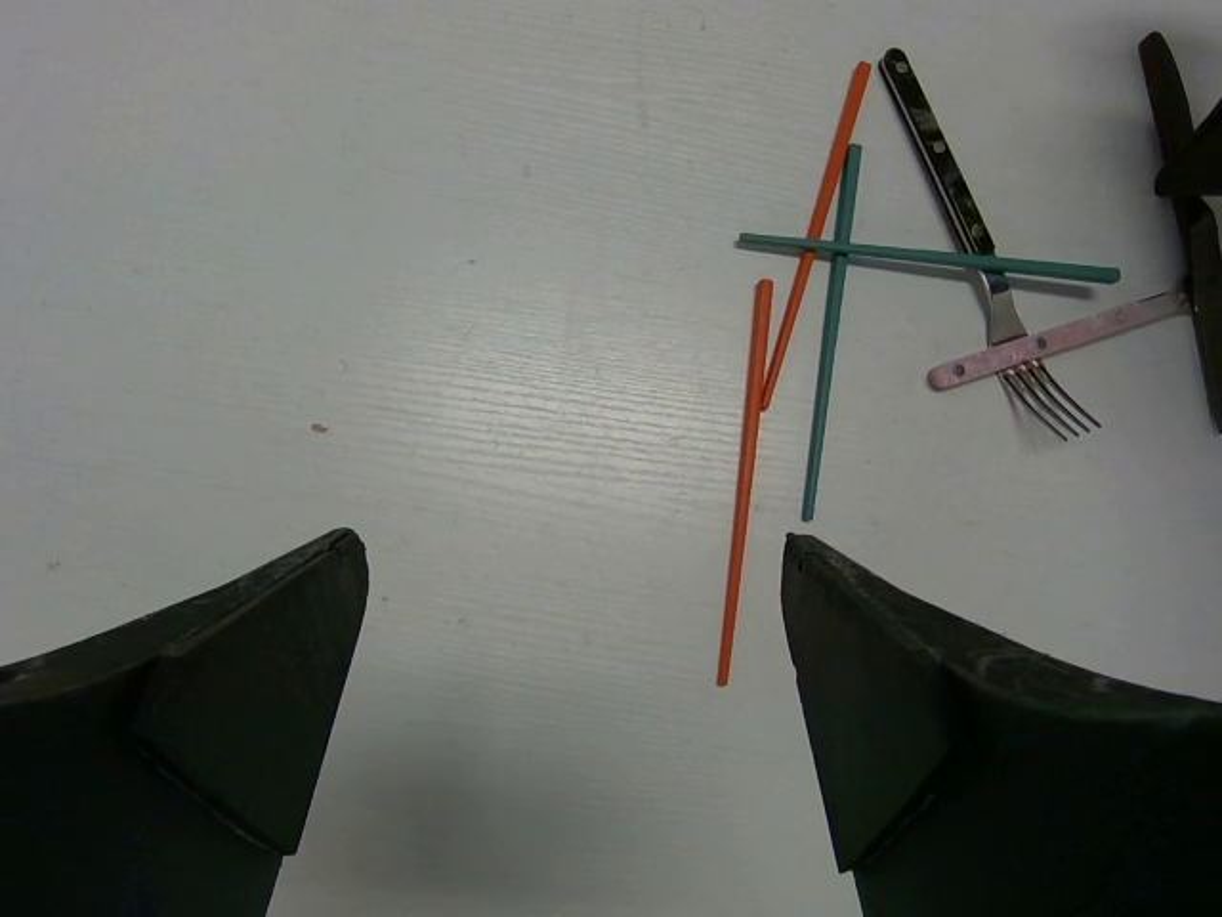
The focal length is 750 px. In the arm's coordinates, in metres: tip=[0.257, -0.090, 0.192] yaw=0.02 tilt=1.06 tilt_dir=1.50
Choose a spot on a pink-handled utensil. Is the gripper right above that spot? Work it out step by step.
Pink-handled utensil: at (1070, 335)
Where the gripper would land: (521, 574)
Offset right in the picture ~ 0.266 m
Offset up in the picture ~ 0.117 m
Picture right, in the arm's axes = (cos(yaw), sin(yaw)) = (cos(0.02), sin(0.02)) = (1.000, 0.020)
Picture up, in the arm's axes = (-sin(yaw), cos(yaw)) = (-0.020, 1.000)
Move = offset right * picture right + offset up * picture up = 0.266 * (1.000, 0.020) + 0.117 * (-0.020, 1.000) = (0.264, 0.122) m
Target = tip + move = (0.257, -0.090) + (0.264, 0.122) = (0.521, 0.032) m
Length of the move = sqrt(0.264**2 + 0.122**2) = 0.291 m
Lined up (within 0.02 m)? 0.291 >= 0.02, so no
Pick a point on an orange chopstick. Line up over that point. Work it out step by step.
Orange chopstick: at (741, 497)
Where the gripper would land: (521, 574)
Offset right in the picture ~ 0.099 m
Offset up in the picture ~ 0.035 m
Picture right, in the arm's axes = (cos(yaw), sin(yaw)) = (cos(0.02), sin(0.02)) = (1.000, 0.020)
Picture up, in the arm's axes = (-sin(yaw), cos(yaw)) = (-0.020, 1.000)
Move = offset right * picture right + offset up * picture up = 0.099 * (1.000, 0.020) + 0.035 * (-0.020, 1.000) = (0.098, 0.037) m
Target = tip + move = (0.257, -0.090) + (0.098, 0.037) = (0.355, -0.053) m
Length of the move = sqrt(0.098**2 + 0.037**2) = 0.105 m
Already lined up (within 0.02 m)? 0.105 >= 0.02, so no
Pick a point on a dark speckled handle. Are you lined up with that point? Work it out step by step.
Dark speckled handle: at (936, 153)
Where the gripper would land: (521, 574)
Offset right in the picture ~ 0.199 m
Offset up in the picture ~ 0.205 m
Picture right, in the arm's axes = (cos(yaw), sin(yaw)) = (cos(0.02), sin(0.02)) = (1.000, 0.020)
Picture up, in the arm's axes = (-sin(yaw), cos(yaw)) = (-0.020, 1.000)
Move = offset right * picture right + offset up * picture up = 0.199 * (1.000, 0.020) + 0.205 * (-0.020, 1.000) = (0.195, 0.209) m
Target = tip + move = (0.257, -0.090) + (0.195, 0.209) = (0.452, 0.119) m
Length of the move = sqrt(0.195**2 + 0.209**2) = 0.286 m
Lined up (within 0.02 m)? 0.286 >= 0.02, so no
